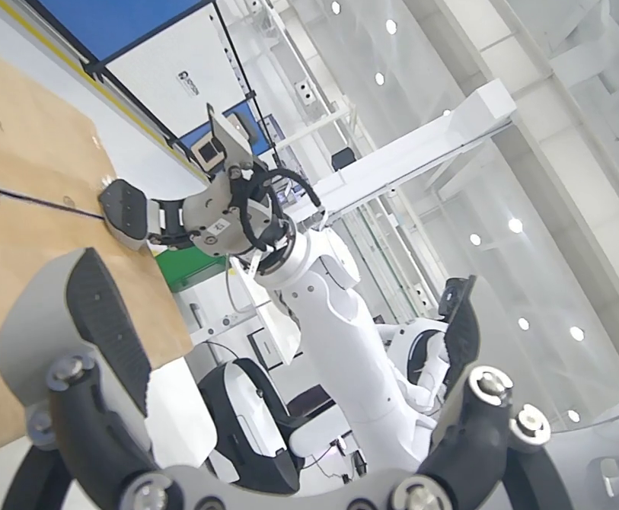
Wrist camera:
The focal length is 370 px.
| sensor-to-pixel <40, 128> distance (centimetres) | 23.9 |
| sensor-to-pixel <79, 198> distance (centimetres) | 24.7 |
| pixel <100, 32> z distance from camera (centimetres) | 246.4 |
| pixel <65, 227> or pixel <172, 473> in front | pixel <172, 473> |
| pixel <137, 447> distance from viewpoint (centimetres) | 7.1 |
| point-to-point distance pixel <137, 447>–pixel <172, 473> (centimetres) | 1.5 |
